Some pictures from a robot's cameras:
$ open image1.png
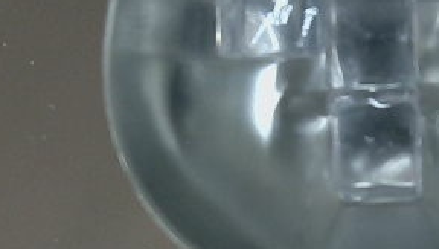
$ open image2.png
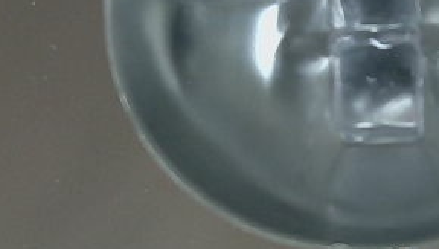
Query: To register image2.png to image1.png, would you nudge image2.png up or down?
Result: down
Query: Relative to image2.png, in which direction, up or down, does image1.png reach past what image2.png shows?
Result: up
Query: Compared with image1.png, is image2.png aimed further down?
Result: yes
